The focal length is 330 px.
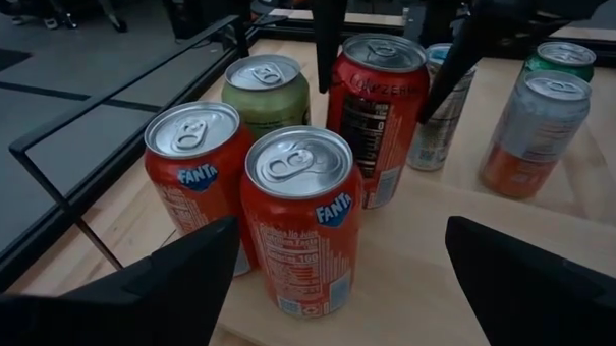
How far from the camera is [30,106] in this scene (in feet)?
7.077

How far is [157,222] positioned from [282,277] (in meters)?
0.226

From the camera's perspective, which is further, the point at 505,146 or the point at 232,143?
the point at 505,146

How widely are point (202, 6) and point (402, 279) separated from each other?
2.921m

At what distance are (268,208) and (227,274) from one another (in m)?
0.062

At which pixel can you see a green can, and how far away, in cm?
(266, 91), 22.6 cm

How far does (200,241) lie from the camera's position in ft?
0.271

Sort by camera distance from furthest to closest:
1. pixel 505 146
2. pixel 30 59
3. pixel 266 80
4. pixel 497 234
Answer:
pixel 30 59 → pixel 505 146 → pixel 266 80 → pixel 497 234

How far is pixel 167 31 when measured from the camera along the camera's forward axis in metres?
2.982

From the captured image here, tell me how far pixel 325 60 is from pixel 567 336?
198 millimetres

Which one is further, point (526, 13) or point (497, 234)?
point (526, 13)

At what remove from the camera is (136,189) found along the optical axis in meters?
0.399

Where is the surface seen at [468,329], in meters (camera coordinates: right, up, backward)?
(0.111, -0.108, -0.223)

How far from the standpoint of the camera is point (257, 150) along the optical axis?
0.176m

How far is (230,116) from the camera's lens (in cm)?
20.3

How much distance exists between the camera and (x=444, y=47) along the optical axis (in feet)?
1.084

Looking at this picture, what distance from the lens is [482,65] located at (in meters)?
0.581

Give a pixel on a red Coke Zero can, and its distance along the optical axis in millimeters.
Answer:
(381, 111), 207 millimeters

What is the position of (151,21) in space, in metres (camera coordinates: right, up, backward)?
(-1.490, 1.437, -3.160)
